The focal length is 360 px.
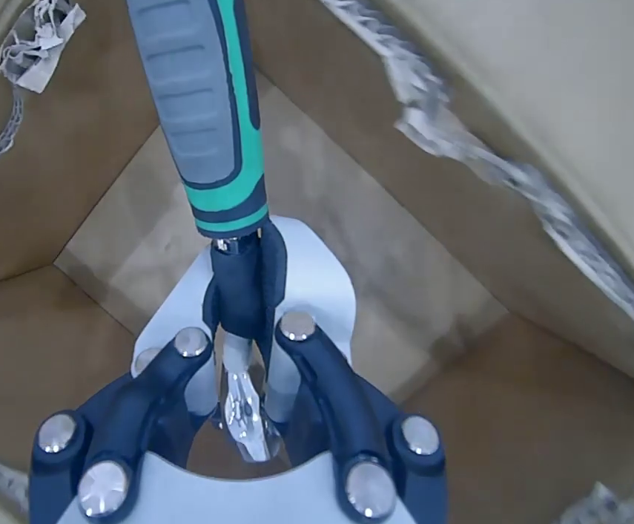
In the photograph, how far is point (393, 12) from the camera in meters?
0.10

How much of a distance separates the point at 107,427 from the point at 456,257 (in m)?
0.26

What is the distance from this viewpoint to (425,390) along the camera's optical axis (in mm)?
307

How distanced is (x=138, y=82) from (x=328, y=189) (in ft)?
0.49

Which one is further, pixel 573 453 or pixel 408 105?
pixel 573 453

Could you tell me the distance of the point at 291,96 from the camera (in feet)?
0.80

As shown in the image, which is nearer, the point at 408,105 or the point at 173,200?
the point at 408,105

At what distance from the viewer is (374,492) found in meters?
0.07

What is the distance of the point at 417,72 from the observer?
0.354ft

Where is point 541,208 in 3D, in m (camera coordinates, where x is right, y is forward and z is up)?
(0.070, 0.124, 0.016)

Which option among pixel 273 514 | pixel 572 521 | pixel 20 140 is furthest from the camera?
pixel 572 521

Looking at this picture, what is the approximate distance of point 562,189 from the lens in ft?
0.39

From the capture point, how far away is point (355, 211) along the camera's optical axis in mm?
276

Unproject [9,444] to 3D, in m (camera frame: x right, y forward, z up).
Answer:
(-0.143, 0.150, -0.088)

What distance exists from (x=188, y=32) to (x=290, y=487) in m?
0.08

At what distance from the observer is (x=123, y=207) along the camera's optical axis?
25.6 cm

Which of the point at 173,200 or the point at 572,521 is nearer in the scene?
the point at 572,521

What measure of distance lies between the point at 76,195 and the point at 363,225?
0.20 meters

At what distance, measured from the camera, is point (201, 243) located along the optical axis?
269mm

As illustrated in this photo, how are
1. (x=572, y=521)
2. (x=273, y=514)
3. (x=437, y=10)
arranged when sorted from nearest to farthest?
(x=273, y=514), (x=437, y=10), (x=572, y=521)

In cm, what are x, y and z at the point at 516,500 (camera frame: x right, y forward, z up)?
(10.0, 20.5, -12.2)

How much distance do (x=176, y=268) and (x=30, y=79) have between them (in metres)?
0.18

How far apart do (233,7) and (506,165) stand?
9.4 centimetres
